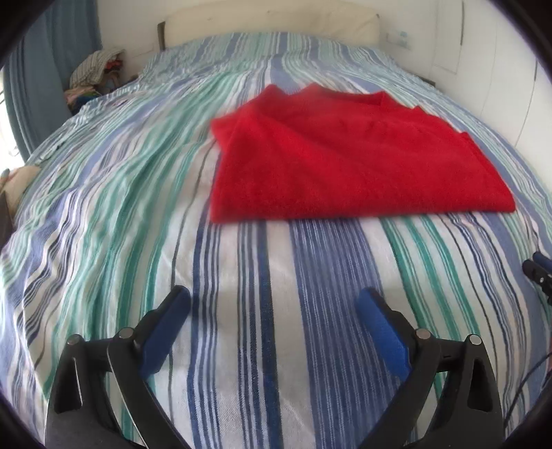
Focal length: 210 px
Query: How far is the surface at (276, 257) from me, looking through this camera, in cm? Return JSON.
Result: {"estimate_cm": 11.8}
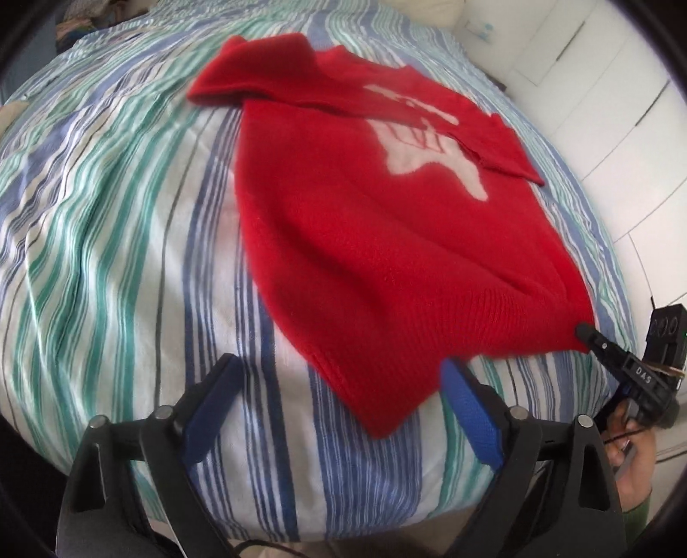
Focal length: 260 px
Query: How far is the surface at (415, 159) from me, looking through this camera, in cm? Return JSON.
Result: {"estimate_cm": 20.1}
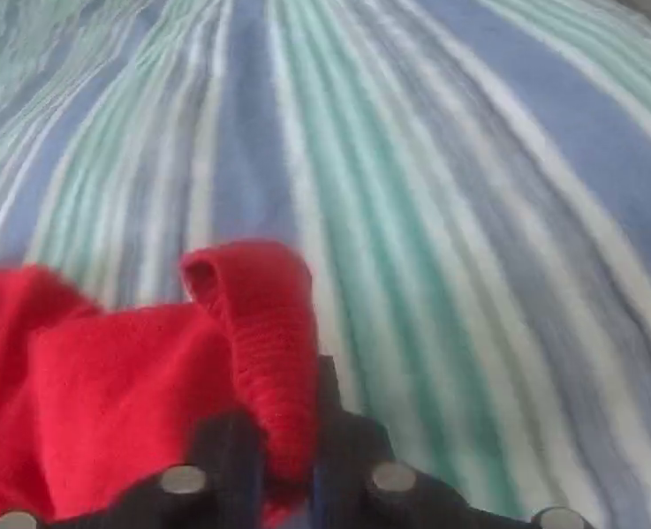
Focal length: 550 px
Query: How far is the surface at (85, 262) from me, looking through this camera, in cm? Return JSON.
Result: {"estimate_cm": 31.1}
